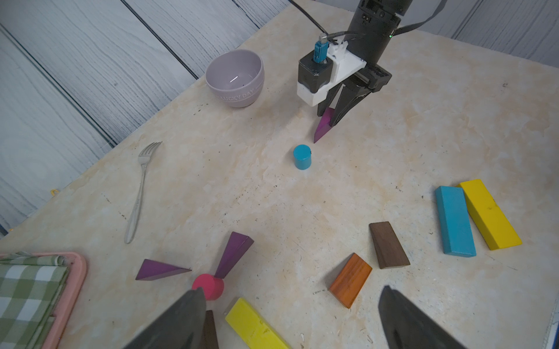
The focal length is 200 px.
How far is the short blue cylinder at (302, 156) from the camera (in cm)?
30.4
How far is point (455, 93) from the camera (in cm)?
36.9
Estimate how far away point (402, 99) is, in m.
0.37
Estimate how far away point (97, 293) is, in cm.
27.9
